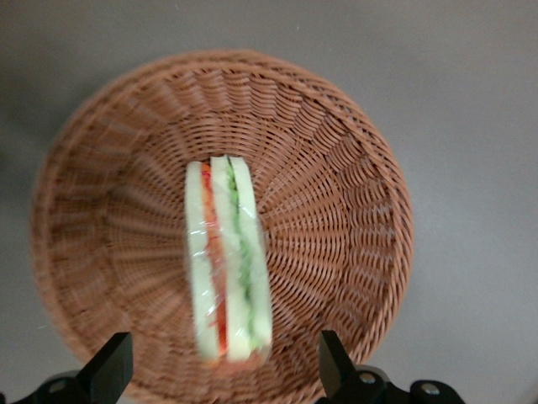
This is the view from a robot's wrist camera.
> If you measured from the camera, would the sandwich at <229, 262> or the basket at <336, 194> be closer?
the sandwich
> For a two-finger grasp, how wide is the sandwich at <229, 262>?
about 0.054 metres
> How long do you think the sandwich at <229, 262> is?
about 0.156 metres
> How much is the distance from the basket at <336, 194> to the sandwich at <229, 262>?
about 0.112 metres
